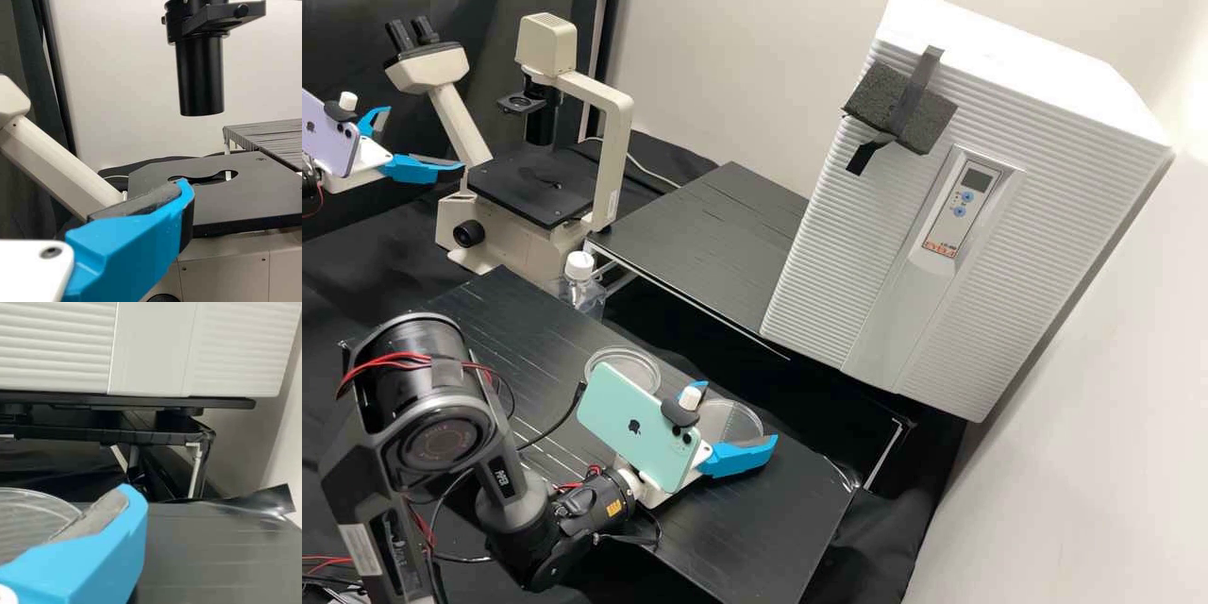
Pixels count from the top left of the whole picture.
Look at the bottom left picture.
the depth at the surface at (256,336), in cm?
39.3 centimeters.
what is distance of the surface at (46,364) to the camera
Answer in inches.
12.8 inches.
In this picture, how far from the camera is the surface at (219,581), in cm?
17.5 centimeters.
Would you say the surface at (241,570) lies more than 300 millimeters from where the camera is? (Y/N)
N.
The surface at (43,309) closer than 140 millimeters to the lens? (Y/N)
N.
